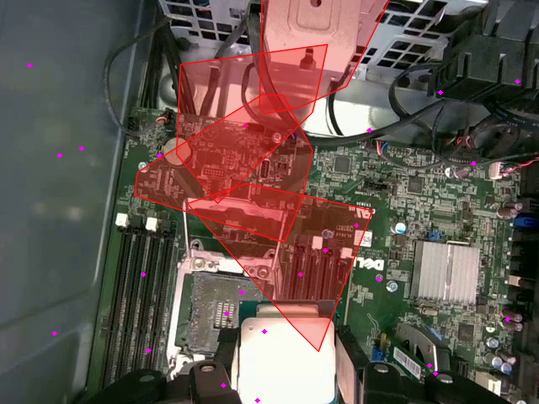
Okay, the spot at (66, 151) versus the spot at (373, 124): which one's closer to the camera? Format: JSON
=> {"value": "spot at (66, 151)"}
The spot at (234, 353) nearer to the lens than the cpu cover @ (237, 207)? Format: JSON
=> {"value": true}
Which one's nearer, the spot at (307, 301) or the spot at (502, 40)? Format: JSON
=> {"value": "spot at (307, 301)"}
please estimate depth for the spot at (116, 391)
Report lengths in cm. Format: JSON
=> {"value_cm": 9.3}
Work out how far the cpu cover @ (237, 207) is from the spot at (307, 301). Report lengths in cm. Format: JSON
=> {"value_cm": 10.8}
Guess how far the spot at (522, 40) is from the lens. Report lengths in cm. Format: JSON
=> {"value_cm": 18.5}
